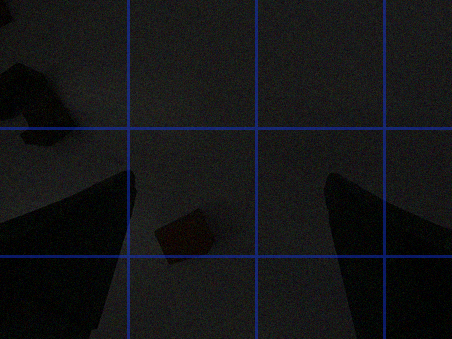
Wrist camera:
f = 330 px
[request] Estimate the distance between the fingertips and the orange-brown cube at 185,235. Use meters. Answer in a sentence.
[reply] The orange-brown cube at 185,235 is 0.107 m away.
